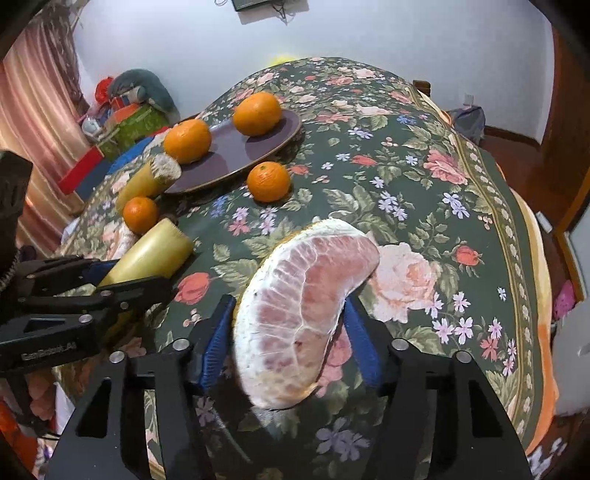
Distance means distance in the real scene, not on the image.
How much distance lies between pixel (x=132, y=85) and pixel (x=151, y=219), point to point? 172.4 centimeters
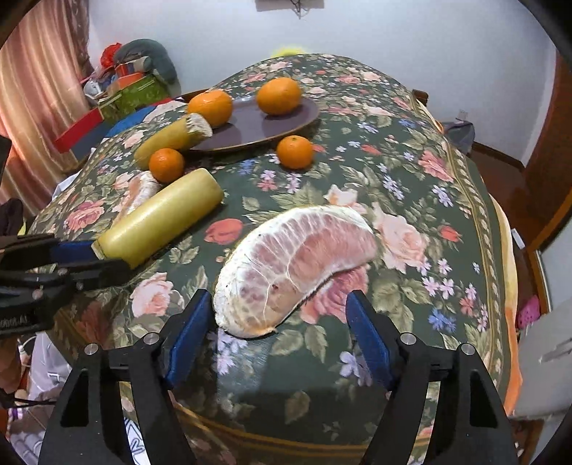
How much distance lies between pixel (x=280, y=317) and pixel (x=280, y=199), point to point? 9.9 centimeters
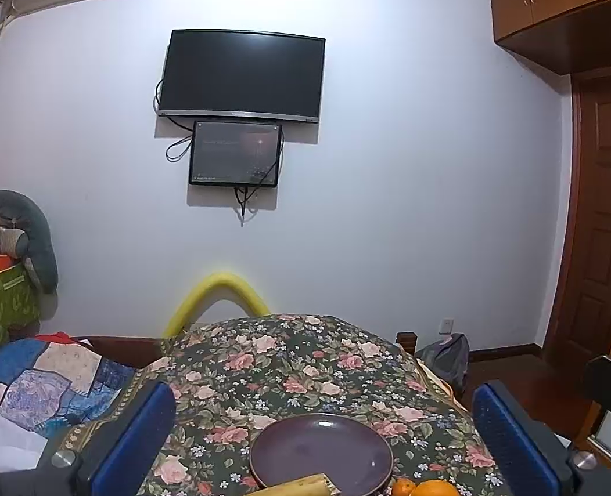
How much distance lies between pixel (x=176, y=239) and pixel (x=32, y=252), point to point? 74.0 centimeters
